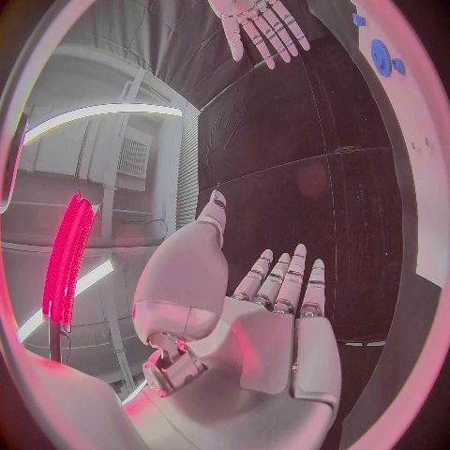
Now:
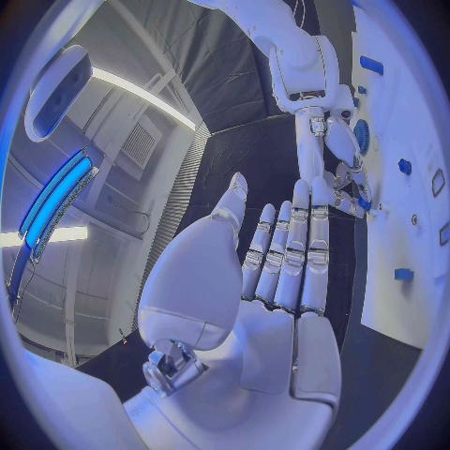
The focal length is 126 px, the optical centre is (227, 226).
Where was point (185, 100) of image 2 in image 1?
[162, 91]
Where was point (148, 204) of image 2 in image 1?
[160, 209]
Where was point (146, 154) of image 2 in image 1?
[143, 162]
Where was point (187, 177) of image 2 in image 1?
[189, 165]
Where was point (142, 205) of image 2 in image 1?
[155, 212]
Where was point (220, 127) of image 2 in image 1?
[208, 99]
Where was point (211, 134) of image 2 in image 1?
[200, 111]
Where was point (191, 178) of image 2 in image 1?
[193, 164]
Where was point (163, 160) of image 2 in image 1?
[161, 160]
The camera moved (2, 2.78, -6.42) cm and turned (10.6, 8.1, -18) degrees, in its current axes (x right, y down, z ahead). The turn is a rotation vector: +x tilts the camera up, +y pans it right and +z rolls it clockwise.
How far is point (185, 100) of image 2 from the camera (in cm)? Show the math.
In image 1: (162, 91)
Lens distortion: too large to triangulate
Depth ≈ 200.7 cm
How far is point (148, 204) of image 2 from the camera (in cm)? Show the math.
In image 1: (160, 209)
Lens distortion: too large to triangulate
Depth ≈ 166.9 cm
